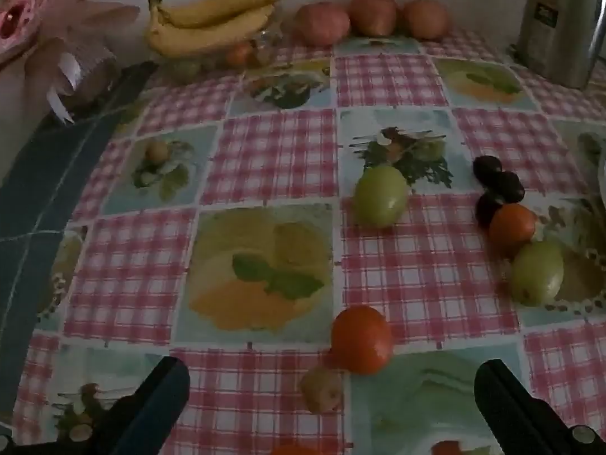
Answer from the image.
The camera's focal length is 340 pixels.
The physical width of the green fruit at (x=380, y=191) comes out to 3.8 cm.
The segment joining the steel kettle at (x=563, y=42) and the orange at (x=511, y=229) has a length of 34.5 cm.
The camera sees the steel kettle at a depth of 31.5 cm.
